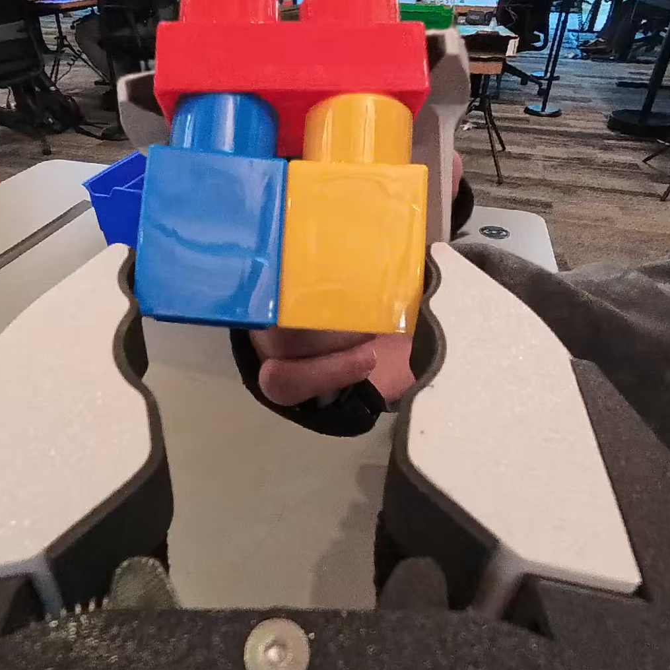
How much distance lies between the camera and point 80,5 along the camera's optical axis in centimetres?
289.0

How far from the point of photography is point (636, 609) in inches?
2.47

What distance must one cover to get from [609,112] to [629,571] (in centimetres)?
452.9

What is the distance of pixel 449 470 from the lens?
7.4 centimetres

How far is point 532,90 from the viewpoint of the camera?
430.8 cm

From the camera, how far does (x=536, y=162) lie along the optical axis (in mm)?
2965

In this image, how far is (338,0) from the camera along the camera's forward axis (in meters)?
0.12

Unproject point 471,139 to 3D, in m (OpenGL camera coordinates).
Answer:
(0.807, 1.225, -3.224)

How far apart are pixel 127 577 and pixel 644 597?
56 millimetres

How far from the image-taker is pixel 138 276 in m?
0.11

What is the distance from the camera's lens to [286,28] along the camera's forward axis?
11.5 cm

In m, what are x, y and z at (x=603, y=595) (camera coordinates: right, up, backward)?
(0.028, -0.027, -0.064)

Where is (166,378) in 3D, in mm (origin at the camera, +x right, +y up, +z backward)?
(-139, -31, -422)

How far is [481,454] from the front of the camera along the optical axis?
0.08 meters
